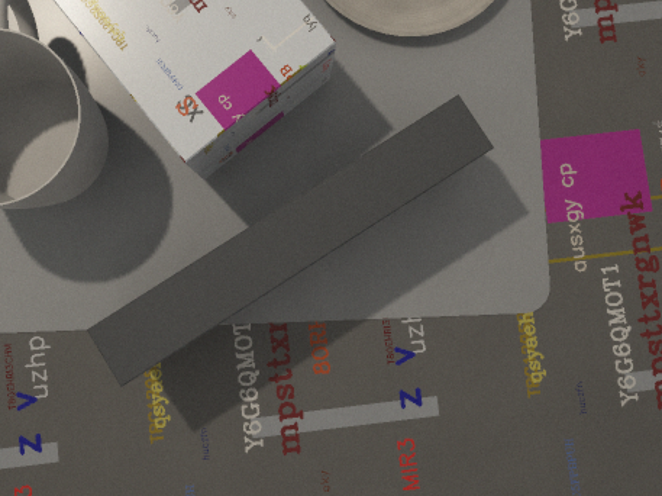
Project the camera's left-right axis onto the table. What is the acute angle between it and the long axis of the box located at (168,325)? About 33 deg.
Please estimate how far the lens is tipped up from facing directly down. About 3 deg.
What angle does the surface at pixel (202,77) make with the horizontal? About 0 deg.
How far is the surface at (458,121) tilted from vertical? About 90 deg.
